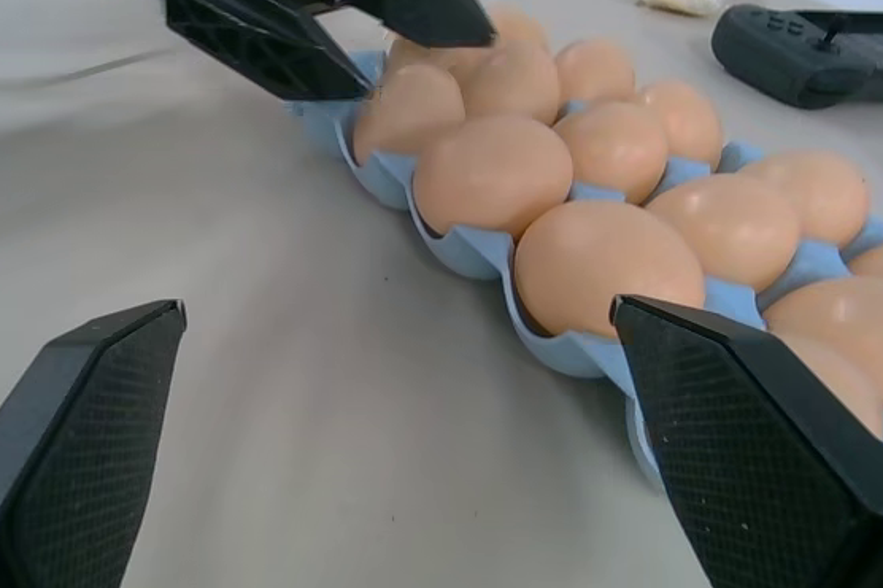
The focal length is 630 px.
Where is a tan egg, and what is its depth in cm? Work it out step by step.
Location: (593, 251)
Edges: (515, 269), (701, 269)
Apparent size = 701 − 515 = 186 px
Actual size ≈ 4.7 cm
Depth = focal length × actual size ÷ apparent size = 630 × 4.7 ÷ 186 = 15.9 cm
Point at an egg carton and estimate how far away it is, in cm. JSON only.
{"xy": [477, 253], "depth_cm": 18.4}
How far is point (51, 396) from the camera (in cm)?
6.6
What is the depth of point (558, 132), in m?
0.212
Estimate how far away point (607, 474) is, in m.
0.159
